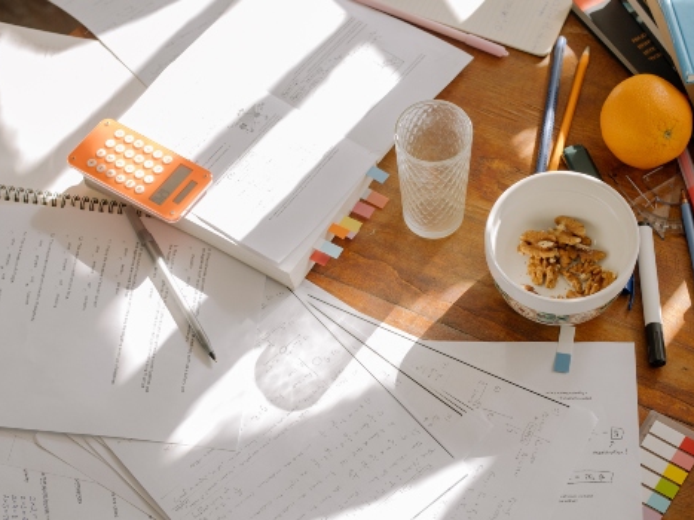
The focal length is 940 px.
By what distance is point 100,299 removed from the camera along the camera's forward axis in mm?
998

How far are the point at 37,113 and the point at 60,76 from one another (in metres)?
0.06

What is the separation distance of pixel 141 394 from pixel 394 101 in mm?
434

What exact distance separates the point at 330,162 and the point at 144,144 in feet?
0.66

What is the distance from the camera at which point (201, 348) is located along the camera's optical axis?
960mm

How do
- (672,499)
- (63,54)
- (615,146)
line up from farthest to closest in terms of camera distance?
(63,54) > (615,146) > (672,499)

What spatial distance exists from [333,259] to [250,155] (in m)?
0.15

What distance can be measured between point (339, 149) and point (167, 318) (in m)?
0.26

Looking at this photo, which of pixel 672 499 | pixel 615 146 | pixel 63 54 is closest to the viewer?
pixel 672 499

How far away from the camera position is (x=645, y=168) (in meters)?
1.04

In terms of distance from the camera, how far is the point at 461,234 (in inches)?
40.2

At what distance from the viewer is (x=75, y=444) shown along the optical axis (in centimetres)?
92

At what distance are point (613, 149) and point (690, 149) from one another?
0.11 metres

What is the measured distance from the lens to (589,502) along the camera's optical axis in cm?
85

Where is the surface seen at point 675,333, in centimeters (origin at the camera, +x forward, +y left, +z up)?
(93, -33, -7)

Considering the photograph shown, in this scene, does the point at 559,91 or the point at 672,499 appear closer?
the point at 672,499

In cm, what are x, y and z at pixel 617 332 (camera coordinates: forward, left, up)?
(94, -27, -7)

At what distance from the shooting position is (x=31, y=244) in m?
1.04

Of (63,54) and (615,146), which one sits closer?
(615,146)

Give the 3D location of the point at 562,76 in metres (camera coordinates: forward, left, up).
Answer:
(1.12, -0.26, 0.22)

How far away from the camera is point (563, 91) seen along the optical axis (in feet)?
3.63

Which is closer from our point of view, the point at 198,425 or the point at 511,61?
the point at 198,425

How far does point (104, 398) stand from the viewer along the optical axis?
934mm
